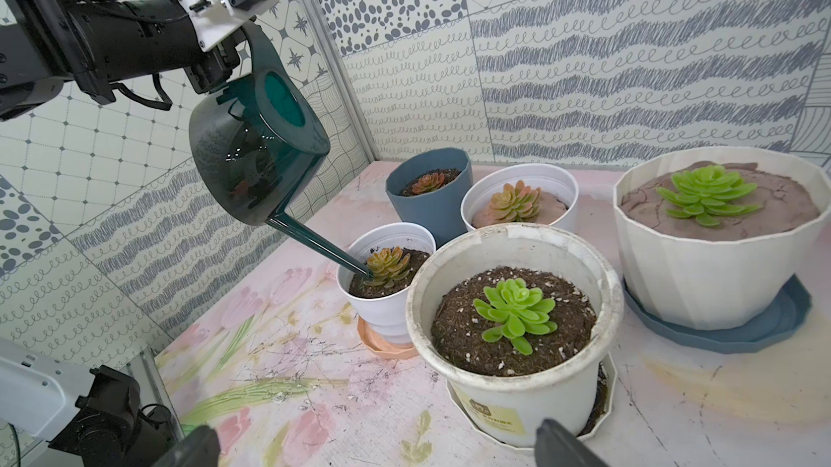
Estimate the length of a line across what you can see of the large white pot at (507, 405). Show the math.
Actual size ≈ 15.6 cm
Edge pixels: (409, 294), (601, 359)
Apparent size = √((601 - 409)² + (359 - 294)²) = 203 px
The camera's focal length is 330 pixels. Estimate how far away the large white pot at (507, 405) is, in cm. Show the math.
Distance from the camera = focal length × actual size / apparent size = 330 × 15.6 / 203 = 25.4 cm
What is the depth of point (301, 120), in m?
0.385
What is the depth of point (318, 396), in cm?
45.6
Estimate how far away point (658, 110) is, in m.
0.494
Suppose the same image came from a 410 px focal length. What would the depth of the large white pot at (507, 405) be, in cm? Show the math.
Distance from the camera = focal length × actual size / apparent size = 410 × 15.6 / 203 = 31.5 cm
